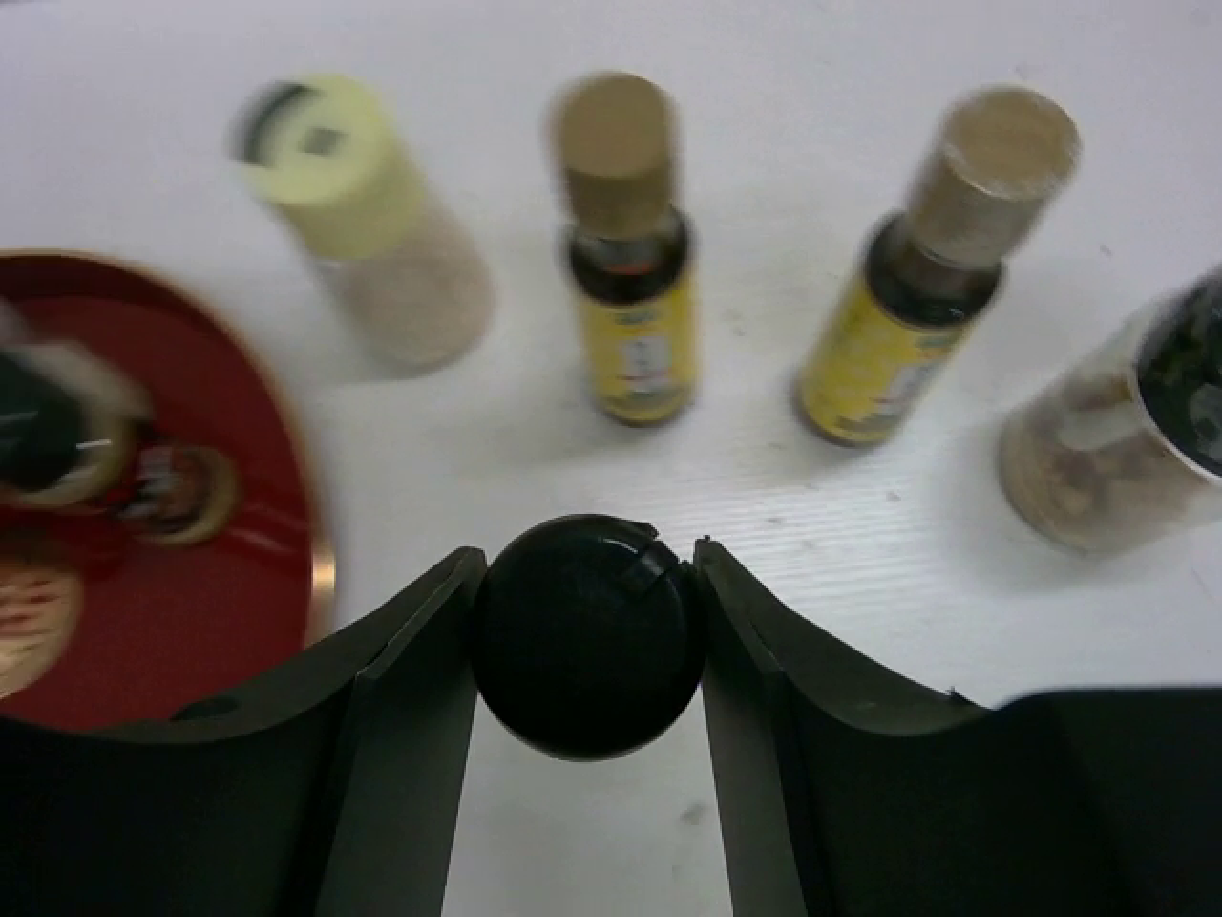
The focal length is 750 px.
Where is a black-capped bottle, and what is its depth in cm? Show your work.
Position in the image: (583, 640)
Opposite edges: (587, 514), (587, 761)
Size in pixels = 761 - 514 = 247 px
Actual size ≈ 4.2 cm
Depth = focal length × actual size / size in pixels = 750 × 4.2 / 247 = 12.8 cm
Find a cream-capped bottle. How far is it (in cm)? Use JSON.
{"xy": [363, 220], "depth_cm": 23.0}
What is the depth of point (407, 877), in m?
0.093
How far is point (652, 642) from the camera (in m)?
0.126
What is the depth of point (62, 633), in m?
0.295
